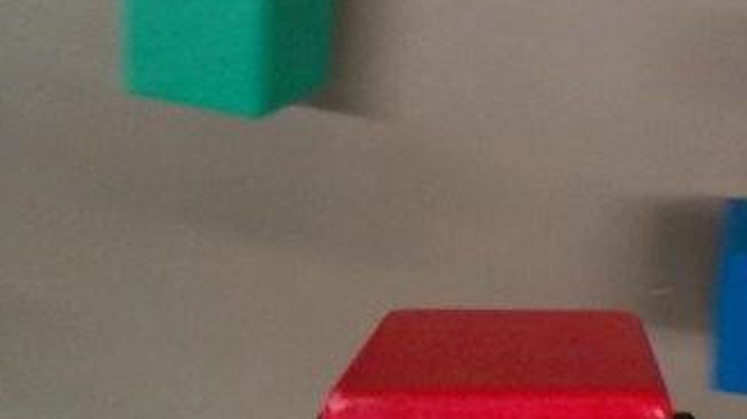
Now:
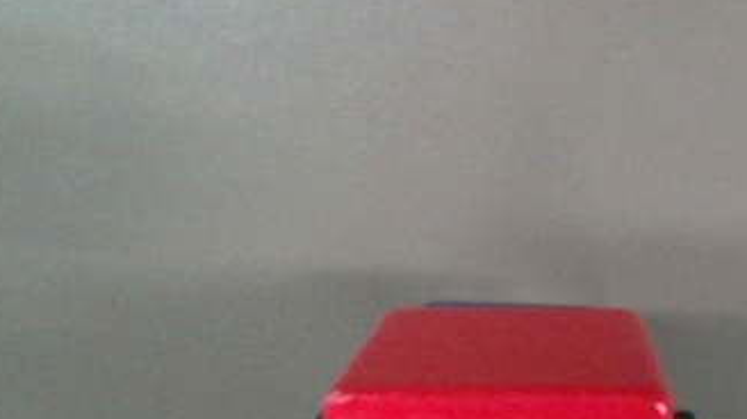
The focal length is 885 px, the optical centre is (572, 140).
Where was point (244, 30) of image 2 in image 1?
out of view
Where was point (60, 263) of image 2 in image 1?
[475, 152]
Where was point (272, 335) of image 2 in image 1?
[625, 212]
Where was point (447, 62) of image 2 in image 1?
out of view
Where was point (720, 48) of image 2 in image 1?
out of view
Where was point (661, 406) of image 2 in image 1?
moved
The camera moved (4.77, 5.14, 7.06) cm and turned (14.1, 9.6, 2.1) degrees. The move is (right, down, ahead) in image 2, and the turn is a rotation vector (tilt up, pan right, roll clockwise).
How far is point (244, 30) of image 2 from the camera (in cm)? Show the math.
Same point in image 1: out of view, so can't triangulate
Depth by eye: about 22.6 cm
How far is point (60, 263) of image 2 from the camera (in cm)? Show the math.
Same point in image 1: (475, 152)
Lens distortion: small
With the camera's turn undone = (475, 152) rotated by (-14.1, -9.6, -2.1) degrees = (318, 387)
Parallax in x = 318 - 60 = 258 px
Pixels from centre = 318 - 572 = -254 px
Depth = (focal length * move right - pixels from centre * move ahead) / parallax = (885 * 4.77 - (-254) * 7.06) / 258 = (4221.45 - (-1793.24)) / 258 = 6014.69 / 258 = 23.3 cm
